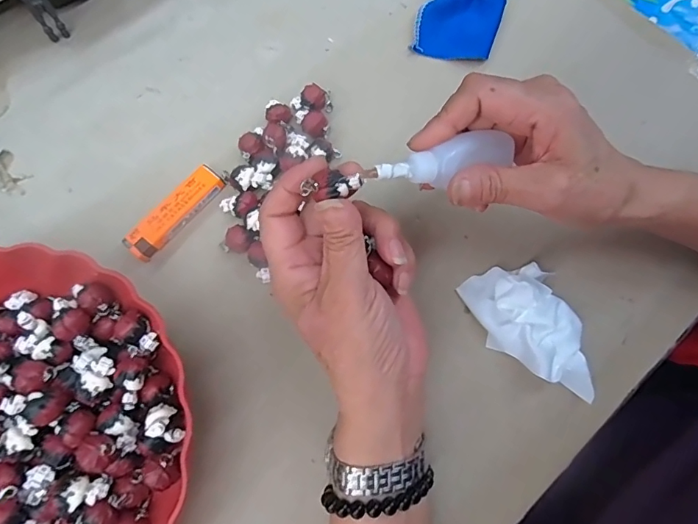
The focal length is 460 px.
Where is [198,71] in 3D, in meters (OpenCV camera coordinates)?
(-0.129, -0.166, 0.388)

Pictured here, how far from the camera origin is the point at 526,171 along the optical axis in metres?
0.23

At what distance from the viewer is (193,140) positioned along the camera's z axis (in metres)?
0.38

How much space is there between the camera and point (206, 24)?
398 mm

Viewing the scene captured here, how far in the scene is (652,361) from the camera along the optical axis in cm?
31.7

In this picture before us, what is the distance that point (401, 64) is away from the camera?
14.60 inches

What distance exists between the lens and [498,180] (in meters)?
0.23

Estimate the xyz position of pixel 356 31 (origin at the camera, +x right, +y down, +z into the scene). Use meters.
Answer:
(0.007, -0.207, 0.388)

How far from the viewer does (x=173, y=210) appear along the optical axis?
1.119ft

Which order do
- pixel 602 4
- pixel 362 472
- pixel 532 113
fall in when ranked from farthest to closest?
1. pixel 602 4
2. pixel 362 472
3. pixel 532 113

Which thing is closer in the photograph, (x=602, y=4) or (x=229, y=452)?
(x=229, y=452)

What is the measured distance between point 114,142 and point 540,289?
1.151 feet

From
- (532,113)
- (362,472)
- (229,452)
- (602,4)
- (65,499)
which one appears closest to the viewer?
(532,113)

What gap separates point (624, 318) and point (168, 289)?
325 millimetres

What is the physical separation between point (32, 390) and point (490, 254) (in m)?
0.30

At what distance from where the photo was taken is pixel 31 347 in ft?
0.98

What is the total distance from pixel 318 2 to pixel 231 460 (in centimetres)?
37.3

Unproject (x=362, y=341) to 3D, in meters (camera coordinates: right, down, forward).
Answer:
(0.008, 0.038, 0.232)

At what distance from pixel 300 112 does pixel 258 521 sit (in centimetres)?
28.7

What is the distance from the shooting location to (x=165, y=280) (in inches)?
13.36

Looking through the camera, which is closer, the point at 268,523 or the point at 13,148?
the point at 268,523

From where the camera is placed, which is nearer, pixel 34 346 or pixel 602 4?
pixel 34 346

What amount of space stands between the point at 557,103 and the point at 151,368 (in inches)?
11.34
